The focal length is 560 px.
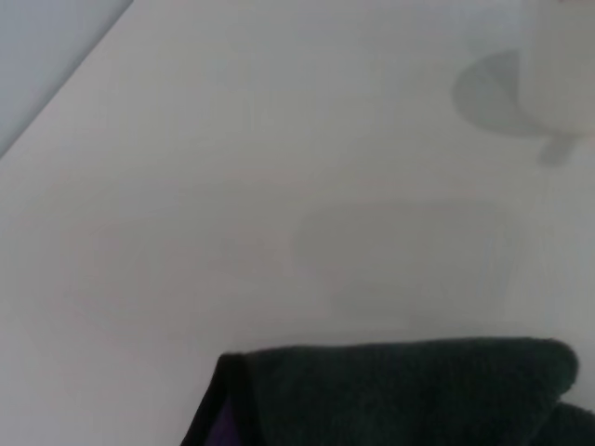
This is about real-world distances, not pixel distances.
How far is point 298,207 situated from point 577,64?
0.141m

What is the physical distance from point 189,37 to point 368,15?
0.126m

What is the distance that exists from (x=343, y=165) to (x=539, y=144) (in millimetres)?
98

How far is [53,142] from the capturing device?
0.350 m

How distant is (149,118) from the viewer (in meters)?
0.351

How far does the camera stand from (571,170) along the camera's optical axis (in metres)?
0.272

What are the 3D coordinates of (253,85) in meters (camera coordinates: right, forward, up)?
(-0.024, 0.355, 0.088)

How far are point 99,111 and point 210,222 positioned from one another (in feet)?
0.435

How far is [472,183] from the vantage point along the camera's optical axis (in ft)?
0.907

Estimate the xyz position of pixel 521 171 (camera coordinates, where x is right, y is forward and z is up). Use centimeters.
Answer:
(11.1, 27.6, 2.6)

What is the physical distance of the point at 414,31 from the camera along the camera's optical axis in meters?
0.364

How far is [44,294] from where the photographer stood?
0.275 meters

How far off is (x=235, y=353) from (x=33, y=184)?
0.173 metres

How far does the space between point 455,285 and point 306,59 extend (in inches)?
7.46

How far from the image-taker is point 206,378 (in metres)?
0.233

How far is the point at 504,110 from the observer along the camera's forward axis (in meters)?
0.305

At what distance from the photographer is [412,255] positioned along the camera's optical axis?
25.5cm

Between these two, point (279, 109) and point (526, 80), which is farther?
point (279, 109)

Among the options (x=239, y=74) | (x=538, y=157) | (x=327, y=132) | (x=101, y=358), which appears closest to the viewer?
(x=101, y=358)

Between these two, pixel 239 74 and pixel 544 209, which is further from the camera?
pixel 239 74

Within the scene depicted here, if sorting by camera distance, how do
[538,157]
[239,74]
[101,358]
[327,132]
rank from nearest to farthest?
[101,358], [538,157], [327,132], [239,74]

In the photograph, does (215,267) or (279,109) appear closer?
(215,267)

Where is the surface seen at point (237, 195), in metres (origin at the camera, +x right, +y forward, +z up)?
(-0.028, 0.297, 0.016)
